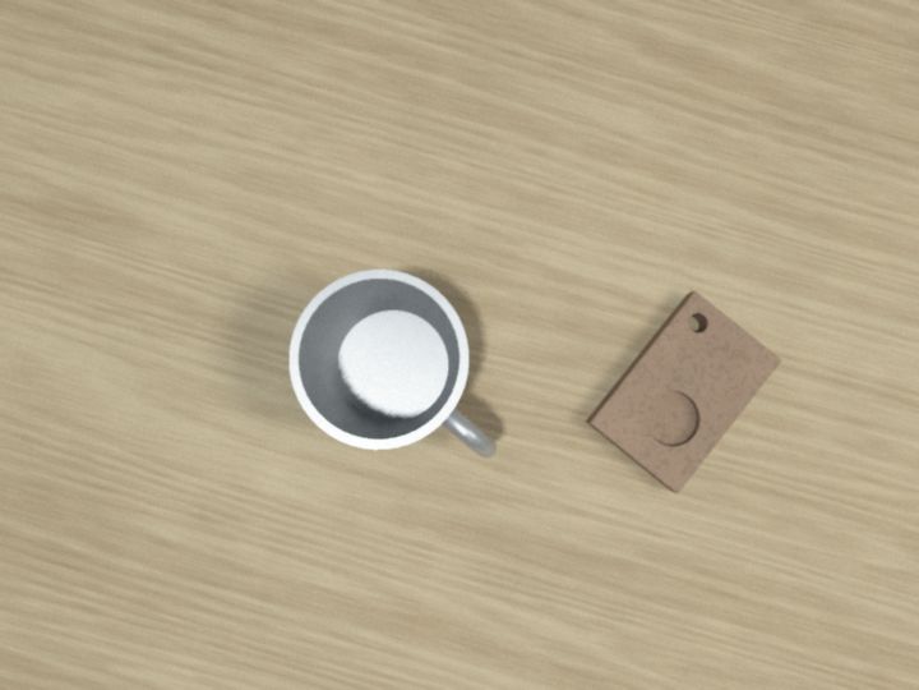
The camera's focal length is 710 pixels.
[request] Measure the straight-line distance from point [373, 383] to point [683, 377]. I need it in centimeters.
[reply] 17.0
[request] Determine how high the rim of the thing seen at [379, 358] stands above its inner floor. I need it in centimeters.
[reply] 7.2
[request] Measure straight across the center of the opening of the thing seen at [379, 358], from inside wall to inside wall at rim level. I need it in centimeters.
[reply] 7.4
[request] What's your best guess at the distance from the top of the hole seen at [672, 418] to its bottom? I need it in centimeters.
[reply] 0.6
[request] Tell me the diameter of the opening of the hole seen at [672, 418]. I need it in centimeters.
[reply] 3.0
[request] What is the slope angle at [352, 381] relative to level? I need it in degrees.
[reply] 0
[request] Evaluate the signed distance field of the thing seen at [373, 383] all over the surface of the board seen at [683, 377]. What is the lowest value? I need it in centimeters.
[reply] 5.8
